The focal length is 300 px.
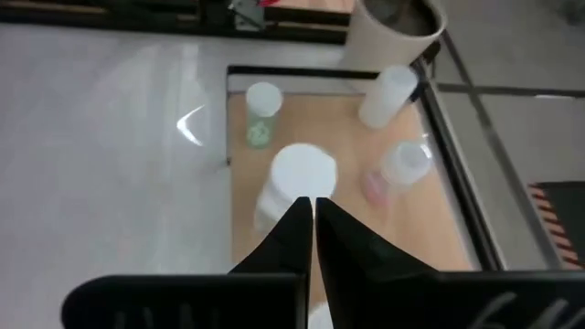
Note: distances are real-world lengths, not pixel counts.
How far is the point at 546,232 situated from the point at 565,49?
63.80 inches

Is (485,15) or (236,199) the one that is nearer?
(236,199)

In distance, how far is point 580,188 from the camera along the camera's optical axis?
5.288 ft

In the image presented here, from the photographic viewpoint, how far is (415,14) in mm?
445

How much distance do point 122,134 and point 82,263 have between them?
174 mm

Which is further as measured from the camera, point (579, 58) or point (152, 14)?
point (579, 58)

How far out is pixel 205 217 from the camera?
0.380 metres

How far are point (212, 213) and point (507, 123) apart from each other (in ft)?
6.482

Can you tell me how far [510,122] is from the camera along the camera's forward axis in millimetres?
1765

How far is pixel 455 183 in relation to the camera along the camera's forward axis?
18.21 inches

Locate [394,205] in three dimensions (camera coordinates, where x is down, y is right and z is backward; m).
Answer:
(0.037, 0.093, -0.265)

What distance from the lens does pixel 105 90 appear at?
0.444m

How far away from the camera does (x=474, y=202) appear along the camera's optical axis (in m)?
0.444

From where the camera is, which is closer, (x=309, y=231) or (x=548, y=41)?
(x=309, y=231)

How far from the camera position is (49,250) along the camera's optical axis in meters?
0.334

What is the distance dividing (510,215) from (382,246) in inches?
69.65

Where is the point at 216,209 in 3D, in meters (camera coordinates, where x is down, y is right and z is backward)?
(0.060, -0.097, -0.388)

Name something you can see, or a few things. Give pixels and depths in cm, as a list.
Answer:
- white bottle [388,91]: 26.1 cm
